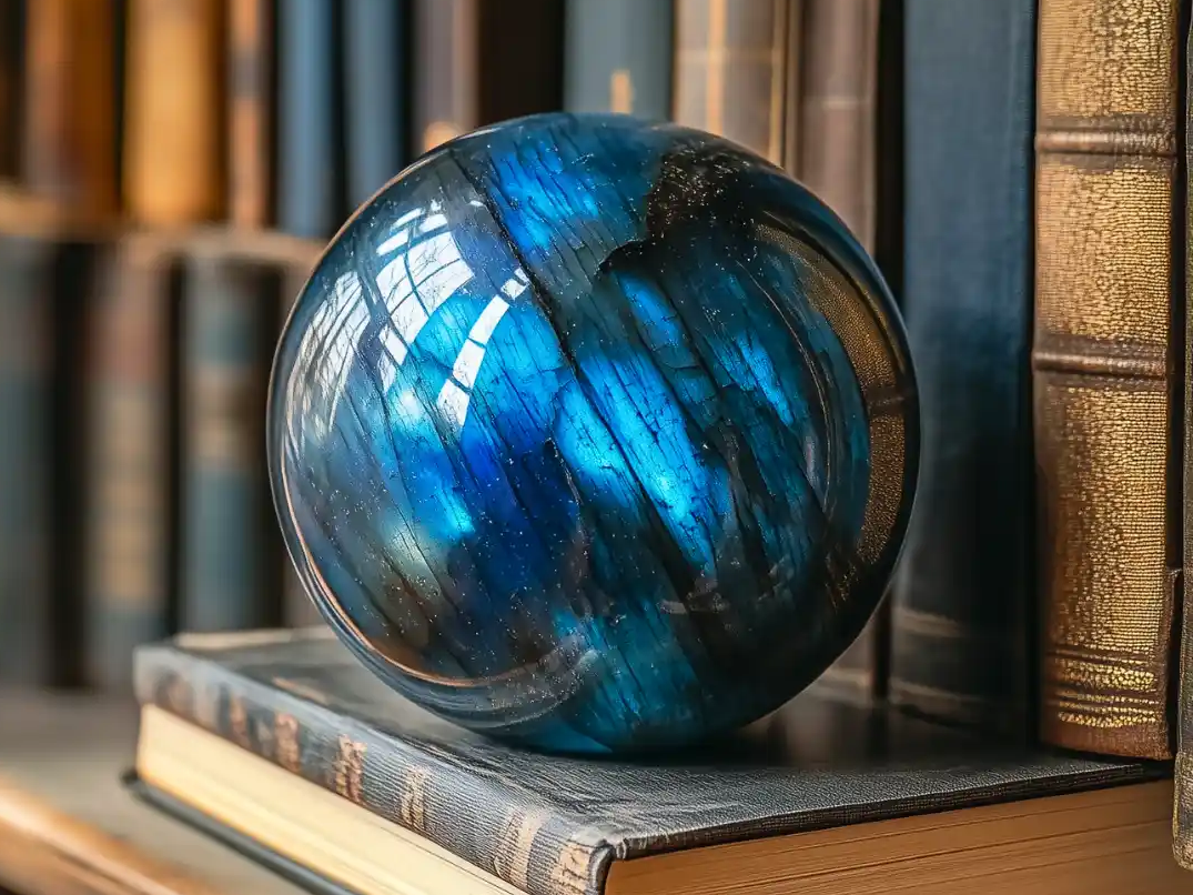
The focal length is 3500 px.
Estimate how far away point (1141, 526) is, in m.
0.59
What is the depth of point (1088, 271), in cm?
59.9
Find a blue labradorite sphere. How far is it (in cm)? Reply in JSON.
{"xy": [593, 431], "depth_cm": 55.1}
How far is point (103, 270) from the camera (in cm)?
80.2
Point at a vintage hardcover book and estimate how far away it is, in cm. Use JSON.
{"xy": [968, 91], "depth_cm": 62.0}
